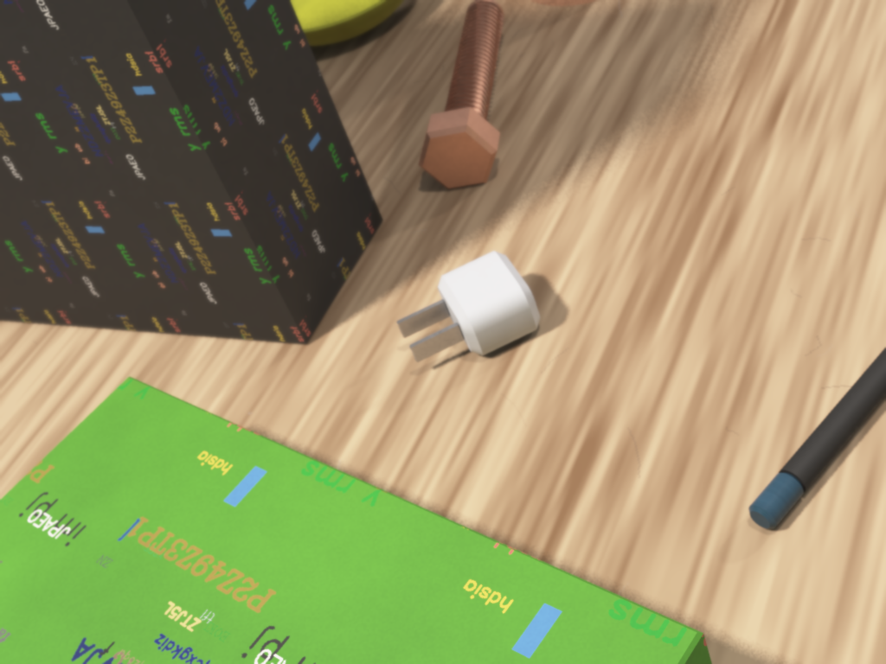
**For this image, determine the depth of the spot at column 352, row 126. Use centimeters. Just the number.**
46.9

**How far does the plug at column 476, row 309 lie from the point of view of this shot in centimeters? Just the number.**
33.8

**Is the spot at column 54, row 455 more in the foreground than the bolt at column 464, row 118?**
yes

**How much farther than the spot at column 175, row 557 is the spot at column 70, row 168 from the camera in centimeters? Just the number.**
8.5

